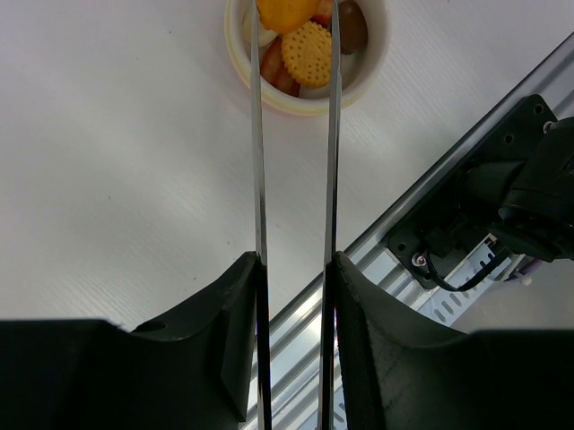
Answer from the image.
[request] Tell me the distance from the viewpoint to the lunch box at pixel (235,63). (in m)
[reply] 0.237 metres.
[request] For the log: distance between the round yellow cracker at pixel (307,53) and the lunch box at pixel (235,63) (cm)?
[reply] 5.3 centimetres.
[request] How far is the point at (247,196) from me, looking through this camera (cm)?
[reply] 29.4 centimetres.
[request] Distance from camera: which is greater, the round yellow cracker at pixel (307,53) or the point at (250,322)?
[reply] The round yellow cracker at pixel (307,53).
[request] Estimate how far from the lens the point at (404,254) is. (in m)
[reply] 0.317 metres.
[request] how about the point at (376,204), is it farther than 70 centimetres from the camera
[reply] No.
